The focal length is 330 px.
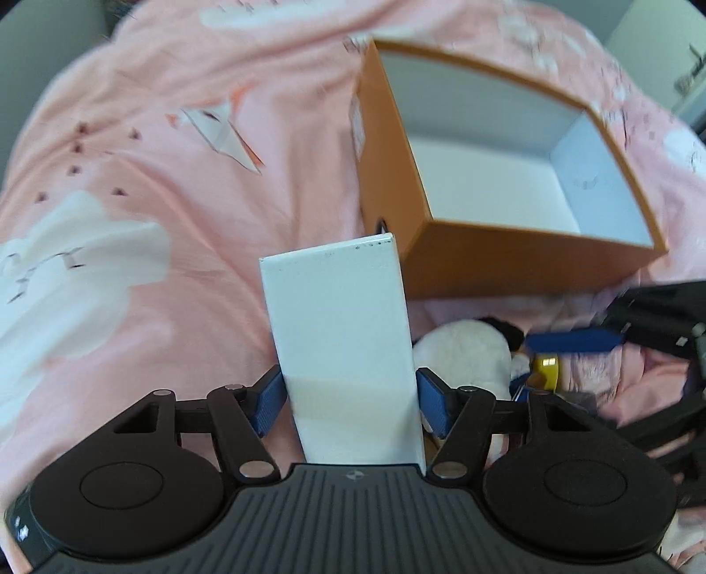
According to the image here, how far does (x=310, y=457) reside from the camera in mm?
138

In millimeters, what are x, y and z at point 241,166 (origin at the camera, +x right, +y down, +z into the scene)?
(-99, -113, 263)

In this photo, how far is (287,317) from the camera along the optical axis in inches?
4.88

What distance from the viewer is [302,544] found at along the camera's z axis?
41 mm

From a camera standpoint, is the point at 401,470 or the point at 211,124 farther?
the point at 211,124

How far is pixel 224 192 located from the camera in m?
0.25

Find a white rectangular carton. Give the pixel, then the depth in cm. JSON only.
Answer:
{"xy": [339, 335], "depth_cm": 12.6}

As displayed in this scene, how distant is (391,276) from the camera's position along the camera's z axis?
122 mm

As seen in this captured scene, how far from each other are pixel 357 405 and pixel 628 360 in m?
0.36

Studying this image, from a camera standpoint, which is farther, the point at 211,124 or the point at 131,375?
the point at 211,124

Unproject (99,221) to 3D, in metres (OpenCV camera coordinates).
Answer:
(-0.176, -0.051, 0.173)

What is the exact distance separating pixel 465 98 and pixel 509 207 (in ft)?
0.47

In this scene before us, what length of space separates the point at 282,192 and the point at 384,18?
376 millimetres

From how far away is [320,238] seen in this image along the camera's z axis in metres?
0.29

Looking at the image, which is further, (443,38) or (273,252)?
(443,38)

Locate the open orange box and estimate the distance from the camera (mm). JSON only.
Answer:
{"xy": [388, 176], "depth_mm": 233}

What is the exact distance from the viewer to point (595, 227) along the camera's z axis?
33.3 cm

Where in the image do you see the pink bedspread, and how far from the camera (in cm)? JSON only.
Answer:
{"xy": [154, 146], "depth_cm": 24.8}

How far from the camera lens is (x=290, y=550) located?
0.130 feet

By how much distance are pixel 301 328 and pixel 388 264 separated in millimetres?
41
